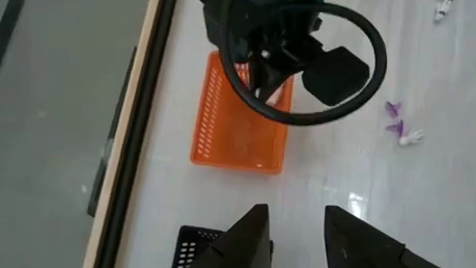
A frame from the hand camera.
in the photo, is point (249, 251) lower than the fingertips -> yes
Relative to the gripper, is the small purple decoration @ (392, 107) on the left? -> no
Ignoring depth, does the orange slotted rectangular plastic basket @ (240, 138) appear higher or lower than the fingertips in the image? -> higher
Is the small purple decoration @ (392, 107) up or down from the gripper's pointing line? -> down
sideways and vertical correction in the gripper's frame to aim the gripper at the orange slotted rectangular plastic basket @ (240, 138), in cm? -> left 4.9, then down 7.5
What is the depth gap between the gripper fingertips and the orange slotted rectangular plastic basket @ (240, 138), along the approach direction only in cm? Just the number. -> 35.5
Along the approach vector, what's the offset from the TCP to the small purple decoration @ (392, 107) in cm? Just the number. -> 37.4
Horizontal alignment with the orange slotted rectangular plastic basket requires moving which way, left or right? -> left
